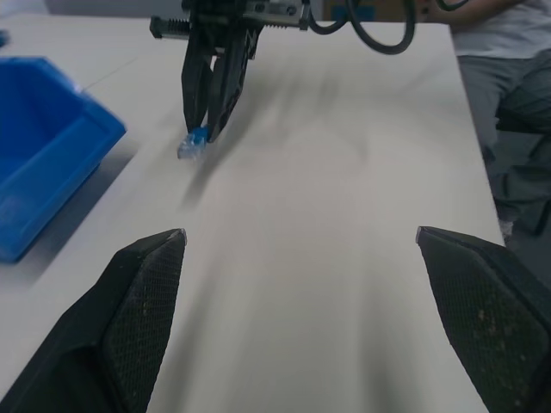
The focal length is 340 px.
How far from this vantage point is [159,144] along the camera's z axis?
0.914 feet

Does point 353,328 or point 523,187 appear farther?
point 523,187

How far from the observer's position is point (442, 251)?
0.088 metres

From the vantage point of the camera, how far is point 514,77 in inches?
37.20

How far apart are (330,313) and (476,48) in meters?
1.151

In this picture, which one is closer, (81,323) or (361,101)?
(81,323)

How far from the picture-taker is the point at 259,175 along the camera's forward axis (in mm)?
241

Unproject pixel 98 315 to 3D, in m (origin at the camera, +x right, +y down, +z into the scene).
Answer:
(-0.031, 0.019, 0.060)

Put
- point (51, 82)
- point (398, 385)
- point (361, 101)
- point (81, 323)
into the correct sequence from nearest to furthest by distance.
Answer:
point (81, 323) → point (398, 385) → point (51, 82) → point (361, 101)

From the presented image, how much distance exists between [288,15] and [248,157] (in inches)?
3.92

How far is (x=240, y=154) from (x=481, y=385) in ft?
0.713

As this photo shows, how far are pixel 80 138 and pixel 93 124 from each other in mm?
14

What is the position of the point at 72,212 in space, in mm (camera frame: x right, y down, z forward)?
(-136, 3, 226)

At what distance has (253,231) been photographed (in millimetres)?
201

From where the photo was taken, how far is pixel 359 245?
19.1cm

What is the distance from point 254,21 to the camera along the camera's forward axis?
220 mm

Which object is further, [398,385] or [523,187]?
[523,187]

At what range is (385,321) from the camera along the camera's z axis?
157mm

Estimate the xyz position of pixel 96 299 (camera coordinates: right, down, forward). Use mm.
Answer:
(-33, 17, 63)

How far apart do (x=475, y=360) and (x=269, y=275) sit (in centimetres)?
11.5

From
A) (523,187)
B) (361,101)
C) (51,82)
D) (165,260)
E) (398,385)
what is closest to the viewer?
(165,260)

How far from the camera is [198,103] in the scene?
22.9 centimetres

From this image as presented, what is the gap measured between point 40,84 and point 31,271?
122 mm
